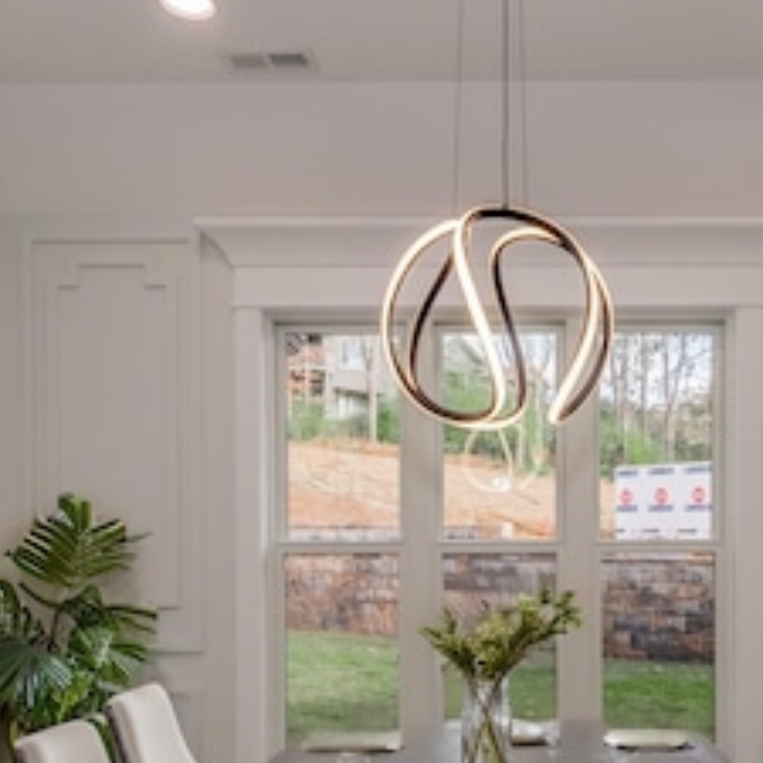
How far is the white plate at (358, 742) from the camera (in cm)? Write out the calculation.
Endpoints: (301, 742), (402, 742)
Actual span ≈ 28.1 cm
Span in the image = 402 - 301 = 101 px
Focal length ≈ 1180 px
Depth = focal length * actual span / span in the image = 1180 * 28.1 / 101 = 328.3 cm
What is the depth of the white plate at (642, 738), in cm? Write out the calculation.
Endpoints: (603, 739), (691, 739)
Actual span ≈ 24.4 cm
Span in the image = 691 - 603 = 88 px
Depth = focal length * actual span / span in the image = 1180 * 24.4 / 88 = 327.2 cm
